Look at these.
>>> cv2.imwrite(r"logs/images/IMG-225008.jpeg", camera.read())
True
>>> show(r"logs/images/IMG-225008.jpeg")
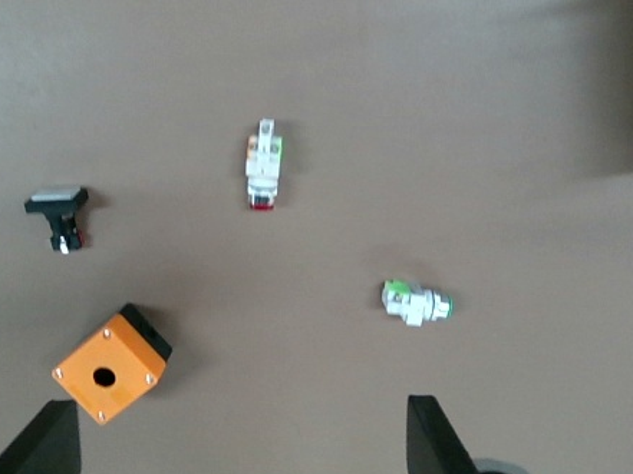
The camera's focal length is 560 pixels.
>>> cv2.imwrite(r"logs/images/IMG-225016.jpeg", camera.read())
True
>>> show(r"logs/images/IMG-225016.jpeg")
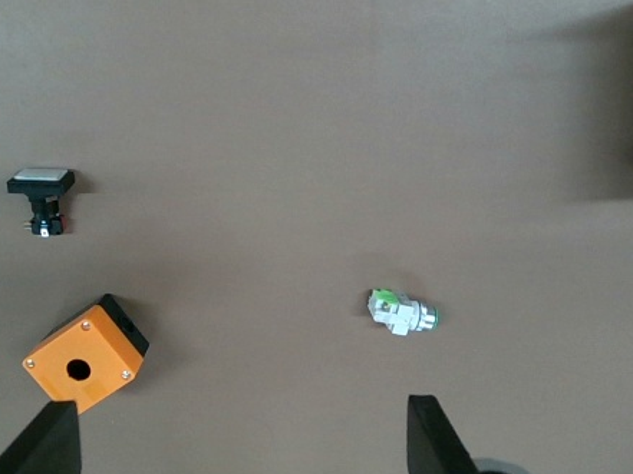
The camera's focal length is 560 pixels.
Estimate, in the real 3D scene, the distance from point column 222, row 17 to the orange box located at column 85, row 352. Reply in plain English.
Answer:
From point column 222, row 17 to the orange box located at column 85, row 352 it is 0.324 metres.
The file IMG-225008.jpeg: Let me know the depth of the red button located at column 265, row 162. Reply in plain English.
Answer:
The red button located at column 265, row 162 lies at roughly 0.494 metres from the camera.
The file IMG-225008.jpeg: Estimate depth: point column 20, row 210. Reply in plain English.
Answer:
The image puts point column 20, row 210 at a depth of 0.537 metres.
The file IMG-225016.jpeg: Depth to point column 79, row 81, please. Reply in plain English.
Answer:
The z-distance from the camera to point column 79, row 81 is 0.485 metres.
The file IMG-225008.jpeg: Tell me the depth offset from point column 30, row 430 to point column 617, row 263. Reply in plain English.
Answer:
The difference in camera distance, point column 617, row 263 minus point column 30, row 430, is 0.428 metres.
